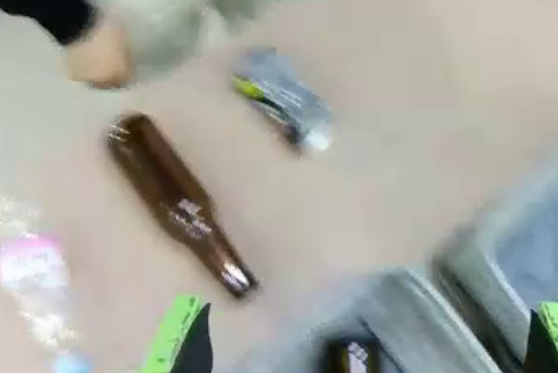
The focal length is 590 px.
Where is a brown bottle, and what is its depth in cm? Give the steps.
Pixel: (156, 171)
Opposite edges: (117, 120), (246, 292)
Apparent size = sqrt((246 - 117)^2 + (292 - 120)^2) = 215 px
Physical size: about 19.6 cm
Depth = focal length * physical size / apparent size = 590 * 19.6 / 215 = 53.8 cm
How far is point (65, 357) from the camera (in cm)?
46.7
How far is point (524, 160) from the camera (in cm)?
62.5
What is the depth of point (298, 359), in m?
0.499
